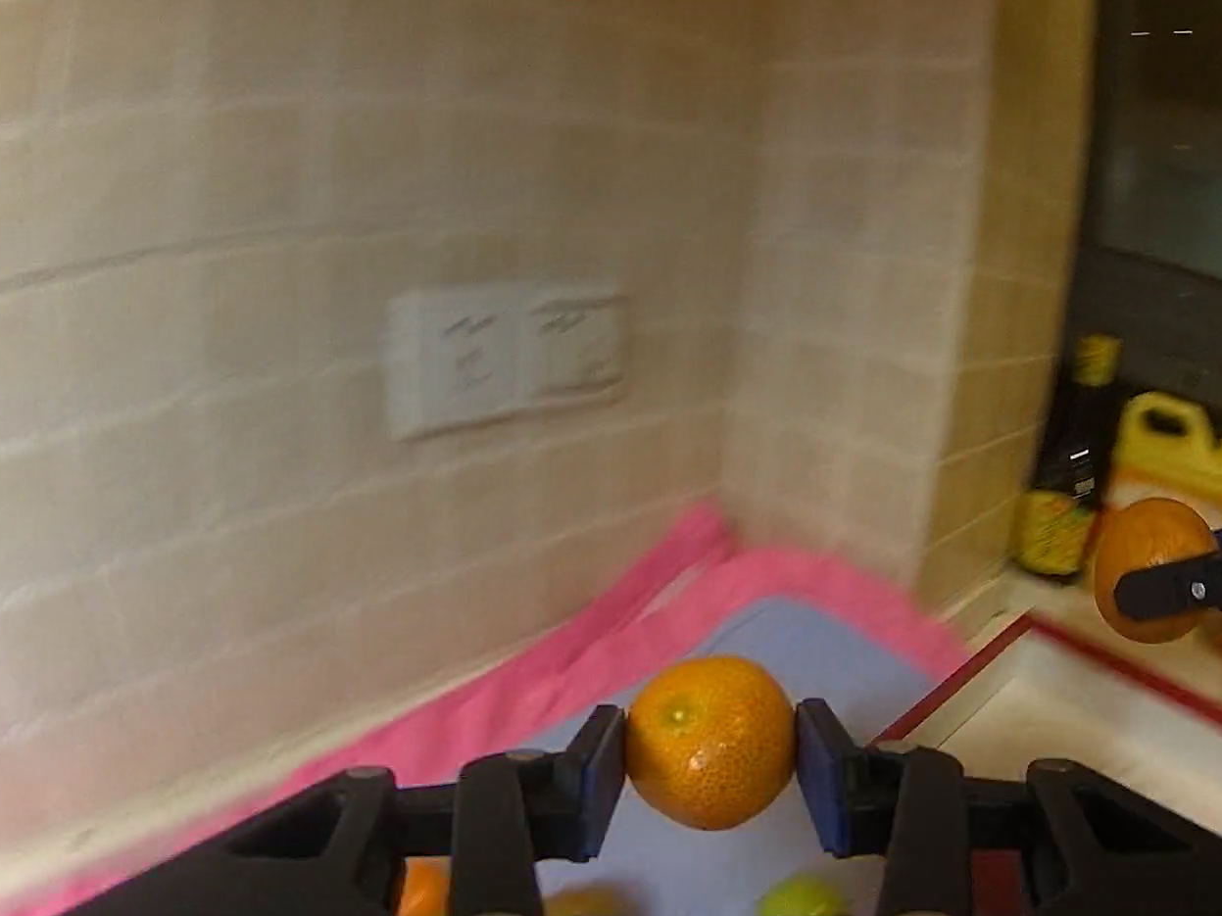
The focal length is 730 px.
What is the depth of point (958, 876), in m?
0.069
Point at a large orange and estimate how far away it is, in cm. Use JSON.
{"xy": [708, 737], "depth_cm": 13.5}
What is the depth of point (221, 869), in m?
0.060
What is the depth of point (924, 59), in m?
0.432
